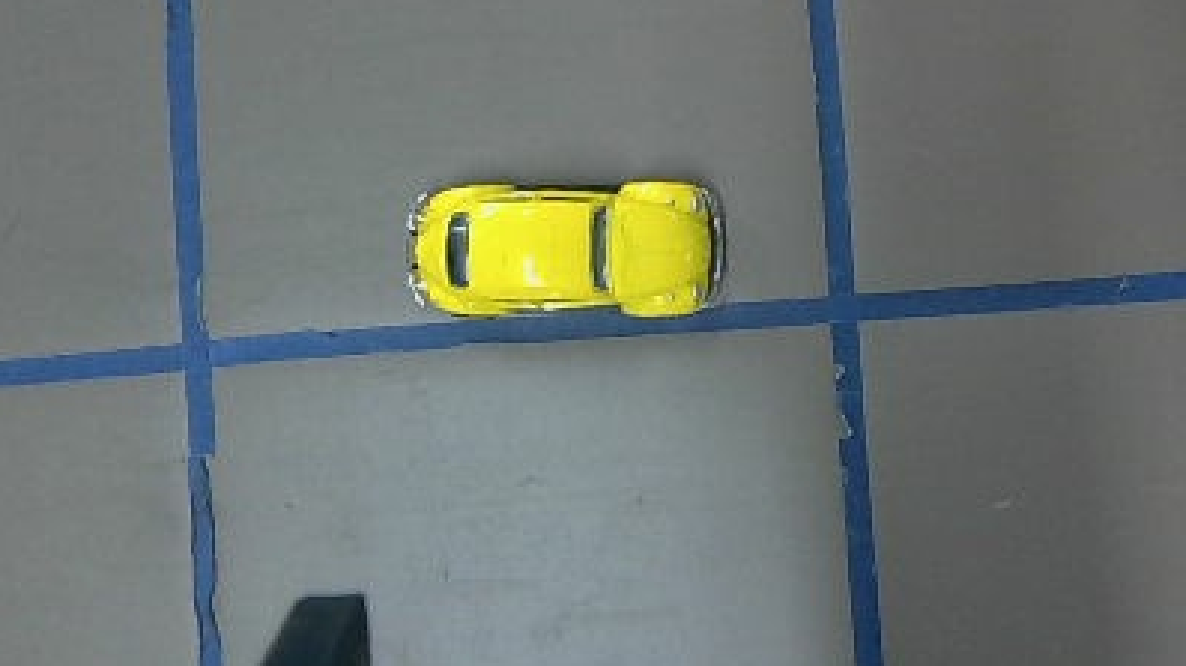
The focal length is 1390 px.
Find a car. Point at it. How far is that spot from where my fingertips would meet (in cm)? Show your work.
Where the fingertips would meet: pixel (781, 630), depth: about 16.0 cm
Car: pixel (497, 249), depth: about 47.6 cm
Ahead = object depth - fingertip depth = 47.6 - 16.0 = 31.6 cm
Right of the fingertips: about -7.3 cm
Down from the fingertips: about -1.8 cm
Total distance = sqrt(ahead^2 + right^2 + down^2) = sqrt(31.6^2 + (-7.3)^2 + (-1.8)^2) = 32.5 cm
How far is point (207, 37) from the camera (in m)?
0.524
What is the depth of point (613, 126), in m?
0.516
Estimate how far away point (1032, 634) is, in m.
0.498
